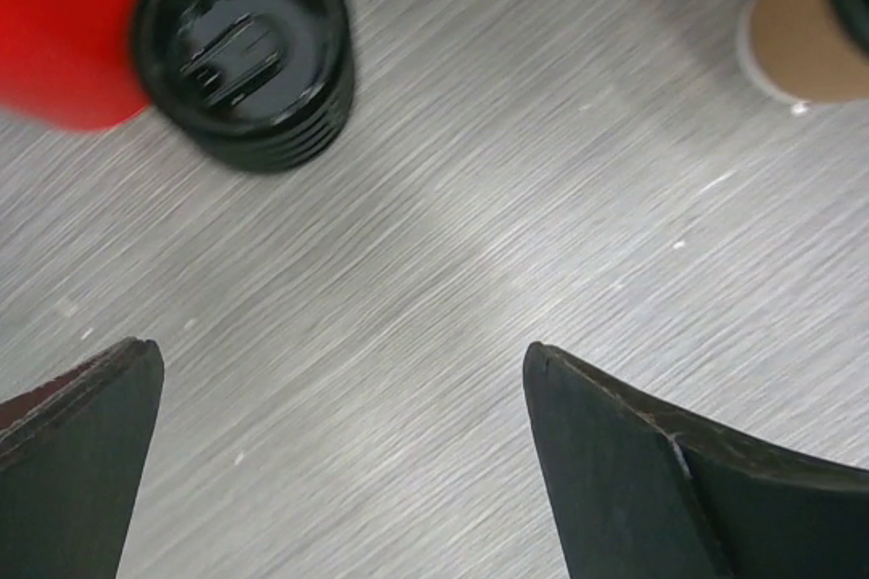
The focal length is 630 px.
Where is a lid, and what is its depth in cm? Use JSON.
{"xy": [242, 26], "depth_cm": 26.1}
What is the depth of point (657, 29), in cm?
29.1
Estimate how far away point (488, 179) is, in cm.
30.2
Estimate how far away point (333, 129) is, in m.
0.275
